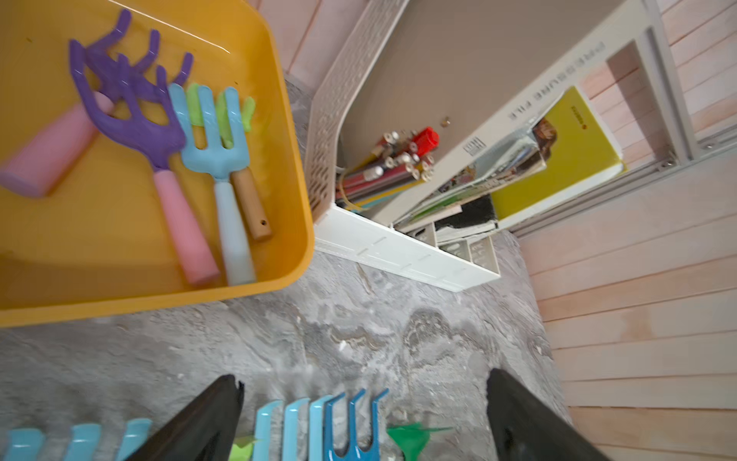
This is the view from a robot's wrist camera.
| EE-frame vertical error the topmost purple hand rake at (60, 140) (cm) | up by 6.0 |
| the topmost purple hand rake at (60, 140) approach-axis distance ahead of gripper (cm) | 15.3 |
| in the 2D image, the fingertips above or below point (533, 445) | above |
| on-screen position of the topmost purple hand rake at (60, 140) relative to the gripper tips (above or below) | above |
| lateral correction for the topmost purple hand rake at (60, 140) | left |
